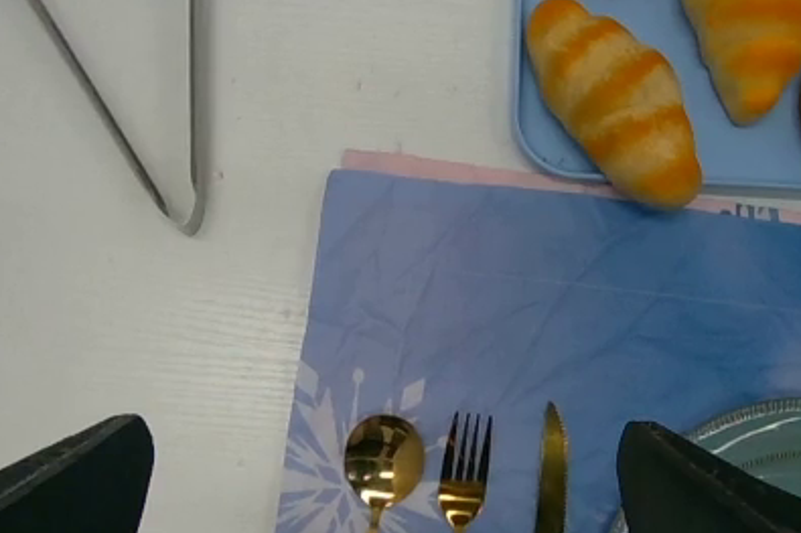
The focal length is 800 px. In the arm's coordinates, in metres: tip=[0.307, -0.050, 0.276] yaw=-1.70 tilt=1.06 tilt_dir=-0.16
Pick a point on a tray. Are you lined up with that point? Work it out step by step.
Tray: pixel (767, 155)
Going straight down, the gripper lands at: (377, 465)
Error right in the image ≈ 0.211 m
Error up in the image ≈ 0.169 m
Image right, in the arm's axes = (cos(yaw), sin(yaw)) = (cos(-1.70), sin(-1.70)) = (-0.129, -0.992)
Image up, in the arm's axes = (-sin(yaw), cos(yaw)) = (0.992, -0.129)
Move = error right × image right + error up × image up = 0.211 × (-0.129, -0.992) + 0.169 × (0.992, -0.129) = (0.140, -0.231) m
New position = tip + move = (0.307, -0.050) + (0.140, -0.231) = (0.447, -0.281) m
Distance to move = √(0.140² + (-0.231)²) = 0.270 m
Lined up (within 0.02 m)? 0.270 ≥ 0.02, so no
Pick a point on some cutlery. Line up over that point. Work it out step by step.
Cutlery: pixel (459, 515)
Going straight down, the gripper lands at: (377, 465)
Error right in the image ≈ 0.042 m
Error up in the image ≈ -0.025 m
Image right, in the arm's axes = (cos(yaw), sin(yaw)) = (cos(-1.70), sin(-1.70)) = (-0.129, -0.992)
Image up, in the arm's axes = (-sin(yaw), cos(yaw)) = (0.992, -0.129)
Move = error right × image right + error up × image up = 0.042 × (-0.129, -0.992) + (-0.025) × (0.992, -0.129) = (-0.030, -0.038) m
New position = tip + move = (0.307, -0.050) + (-0.030, -0.038) = (0.277, -0.088) m
Distance to move = √((-0.030)² + (-0.038)²) = 0.048 m
Lined up before the move (within 0.02 m)? 0.048 ≥ 0.02, so no
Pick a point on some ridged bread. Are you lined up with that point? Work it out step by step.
Ridged bread: pixel (613, 98)
Going straight down, the gripper lands at: (377, 465)
Error right in the image ≈ 0.115 m
Error up in the image ≈ 0.179 m
Image right, in the arm's axes = (cos(yaw), sin(yaw)) = (cos(-1.70), sin(-1.70)) = (-0.129, -0.992)
Image up, in the arm's axes = (-sin(yaw), cos(yaw)) = (0.992, -0.129)
Move = error right × image right + error up × image up = 0.115 × (-0.129, -0.992) + 0.179 × (0.992, -0.129) = (0.163, -0.137) m
New position = tip + move = (0.307, -0.050) + (0.163, -0.137) = (0.470, -0.187) m
Distance to move = √(0.163² + (-0.137)²) = 0.213 m
Lined up (within 0.02 m)? 0.213 ≥ 0.02, so no
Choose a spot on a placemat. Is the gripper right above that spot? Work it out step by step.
Placemat: pixel (686, 313)
Going straight down, the gripper lands at: (377, 465)
Error right in the image ≈ 0.162 m
Error up in the image ≈ 0.081 m
Image right, in the arm's axes = (cos(yaw), sin(yaw)) = (cos(-1.70), sin(-1.70)) = (-0.129, -0.992)
Image up, in the arm's axes = (-sin(yaw), cos(yaw)) = (0.992, -0.129)
Move = error right × image right + error up × image up = 0.162 × (-0.129, -0.992) + 0.081 × (0.992, -0.129) = (0.059, -0.171) m
New position = tip + move = (0.307, -0.050) + (0.059, -0.171) = (0.366, -0.221) m
Distance to move = √(0.059² + (-0.171)²) = 0.181 m
Lined up (within 0.02 m)? 0.181 ≥ 0.02, so no
